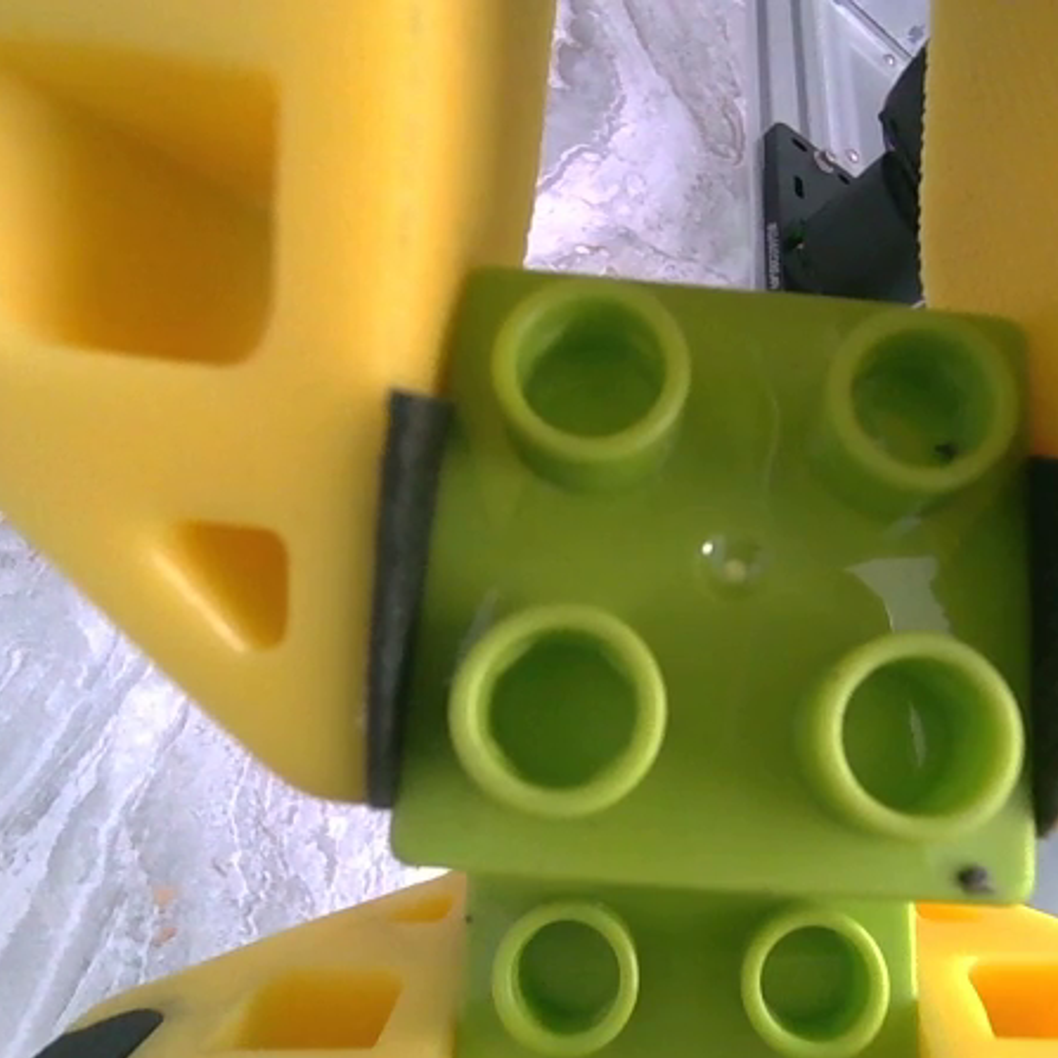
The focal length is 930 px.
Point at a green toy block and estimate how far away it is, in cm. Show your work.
Position in the image: (720, 649)
Opposite edges: (709, 889), (762, 295)
Size in the image = √((762 - 709)² + (889 - 295)²) = 596 px
Real size ≈ 3.0 cm
Distance from the camera = focal length × real size / size in the image = 930 × 3.0 / 596 = 4.7 cm
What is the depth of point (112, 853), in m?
0.188
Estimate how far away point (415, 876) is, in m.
0.225
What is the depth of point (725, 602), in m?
0.047
